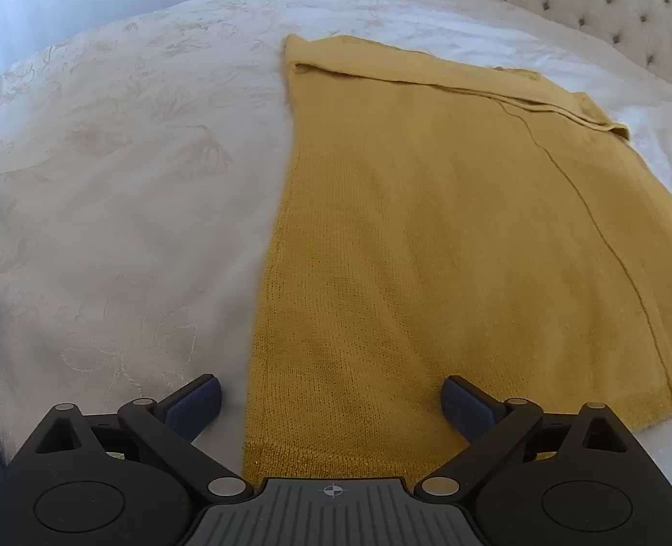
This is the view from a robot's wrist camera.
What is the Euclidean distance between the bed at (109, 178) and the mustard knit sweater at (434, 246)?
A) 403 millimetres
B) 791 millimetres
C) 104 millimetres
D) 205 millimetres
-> D)
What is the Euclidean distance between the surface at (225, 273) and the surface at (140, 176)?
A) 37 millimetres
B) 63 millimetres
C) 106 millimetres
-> C)
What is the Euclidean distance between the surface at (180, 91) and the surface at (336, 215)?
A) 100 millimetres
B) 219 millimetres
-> B)
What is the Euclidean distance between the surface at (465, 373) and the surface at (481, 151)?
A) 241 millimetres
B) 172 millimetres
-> B)
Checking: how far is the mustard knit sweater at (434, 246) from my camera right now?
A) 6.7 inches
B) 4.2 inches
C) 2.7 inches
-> A)
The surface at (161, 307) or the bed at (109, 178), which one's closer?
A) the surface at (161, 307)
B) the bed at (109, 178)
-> A)
